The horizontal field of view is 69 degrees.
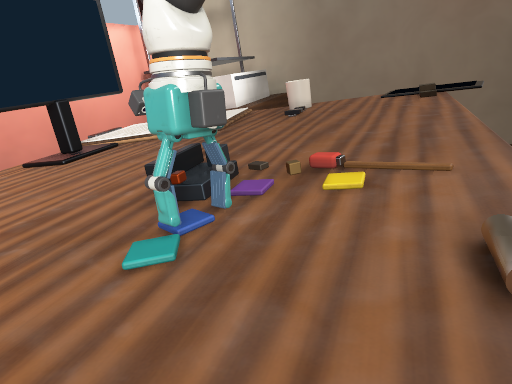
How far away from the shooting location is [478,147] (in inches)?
20.50

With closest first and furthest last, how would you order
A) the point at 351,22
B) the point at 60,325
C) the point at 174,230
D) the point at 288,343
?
the point at 288,343 < the point at 60,325 < the point at 174,230 < the point at 351,22

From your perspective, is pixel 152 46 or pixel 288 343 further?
pixel 152 46

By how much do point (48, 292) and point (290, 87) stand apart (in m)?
1.14

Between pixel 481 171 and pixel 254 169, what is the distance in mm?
314

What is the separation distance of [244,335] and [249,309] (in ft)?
0.08

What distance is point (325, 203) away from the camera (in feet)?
1.34

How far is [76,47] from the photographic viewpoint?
3.587ft

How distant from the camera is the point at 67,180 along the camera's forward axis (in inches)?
30.16

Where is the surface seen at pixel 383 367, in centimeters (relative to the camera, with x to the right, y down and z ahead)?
(6.3, 8.6, 18.3)

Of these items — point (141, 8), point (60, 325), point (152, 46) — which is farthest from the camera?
point (141, 8)

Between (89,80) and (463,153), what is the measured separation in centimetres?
105.3

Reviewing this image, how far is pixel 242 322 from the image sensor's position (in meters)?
0.23

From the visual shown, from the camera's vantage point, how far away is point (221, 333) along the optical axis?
227 mm

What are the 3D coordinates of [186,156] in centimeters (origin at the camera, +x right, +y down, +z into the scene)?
(-10.4, -5.3, 55.7)

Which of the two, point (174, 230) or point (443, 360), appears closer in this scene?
point (443, 360)

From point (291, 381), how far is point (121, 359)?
0.10m

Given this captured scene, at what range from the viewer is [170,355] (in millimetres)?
215

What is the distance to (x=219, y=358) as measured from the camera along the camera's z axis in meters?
0.21

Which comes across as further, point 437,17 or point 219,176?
point 437,17

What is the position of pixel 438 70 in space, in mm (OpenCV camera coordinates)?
(1584, -1055, 3218)

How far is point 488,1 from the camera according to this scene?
2944mm

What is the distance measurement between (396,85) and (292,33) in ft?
3.56
